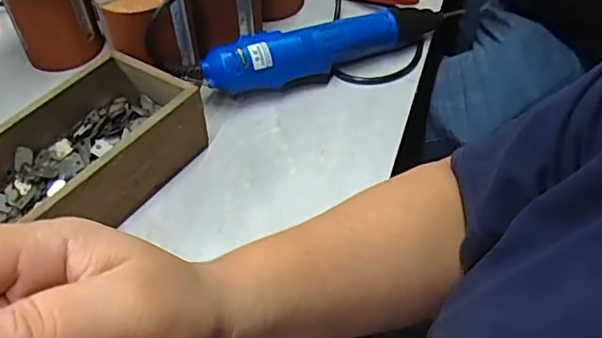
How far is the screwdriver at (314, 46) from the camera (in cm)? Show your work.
Edges: (200, 63), (460, 13)
Actual size across the view ≈ 24.9 cm
Size in pixels = √((460 - 200)² + (63 - 13)²) = 265 px
Focal length ≈ 550 px
Distance = focal length · actual size / size in pixels = 550 · 24.9 / 265 = 51.7 cm
